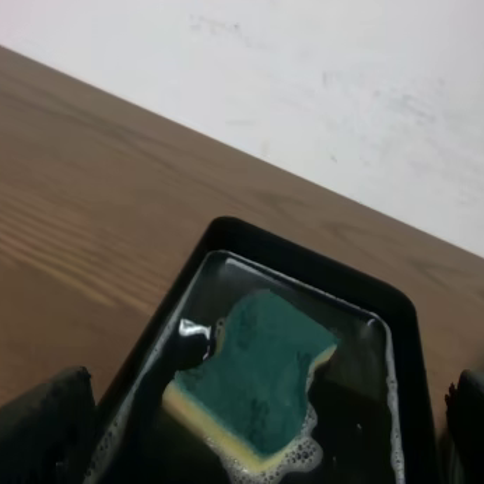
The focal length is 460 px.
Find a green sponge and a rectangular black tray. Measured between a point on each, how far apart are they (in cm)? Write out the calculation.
Green sponge: pixel (237, 399), depth ≈ 24.9 cm
Rectangular black tray: pixel (246, 260), depth ≈ 38.7 cm
Difference across the image ≈ 6.8 cm
Depth difference = 38.7 - 24.9 = 13.8 cm
Straight-line distance = sqrt(difference across the image^2 + depth difference^2) = sqrt(6.8^2 + 13.8^2) = 15.4 cm
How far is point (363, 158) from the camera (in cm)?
58.1
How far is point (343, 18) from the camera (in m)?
0.503
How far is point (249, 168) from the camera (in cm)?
56.6
